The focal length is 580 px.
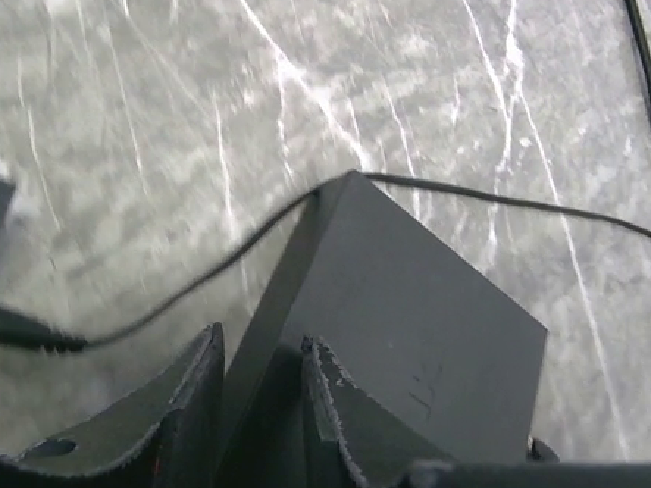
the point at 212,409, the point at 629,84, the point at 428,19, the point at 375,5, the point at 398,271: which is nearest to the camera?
the point at 212,409

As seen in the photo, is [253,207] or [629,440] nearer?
[253,207]

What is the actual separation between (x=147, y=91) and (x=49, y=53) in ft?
0.10

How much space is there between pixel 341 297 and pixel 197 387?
7.0cm

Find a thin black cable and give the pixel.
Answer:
(118, 335)

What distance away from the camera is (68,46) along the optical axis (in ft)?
0.55

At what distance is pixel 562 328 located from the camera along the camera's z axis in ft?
0.87

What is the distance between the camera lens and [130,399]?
0.313ft

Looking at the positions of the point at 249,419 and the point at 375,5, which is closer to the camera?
the point at 249,419

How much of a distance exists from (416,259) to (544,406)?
102 millimetres

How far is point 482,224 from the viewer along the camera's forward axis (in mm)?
253

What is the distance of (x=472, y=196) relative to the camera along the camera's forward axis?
0.837 feet

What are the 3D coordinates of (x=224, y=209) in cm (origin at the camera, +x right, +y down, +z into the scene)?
(-3.2, -1.1, 18.0)

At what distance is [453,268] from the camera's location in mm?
200

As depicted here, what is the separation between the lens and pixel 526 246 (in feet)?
0.88

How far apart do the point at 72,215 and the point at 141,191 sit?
0.85 inches

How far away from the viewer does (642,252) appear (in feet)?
1.08

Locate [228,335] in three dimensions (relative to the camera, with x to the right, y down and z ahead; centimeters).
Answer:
(-2.9, 2.7, 16.8)
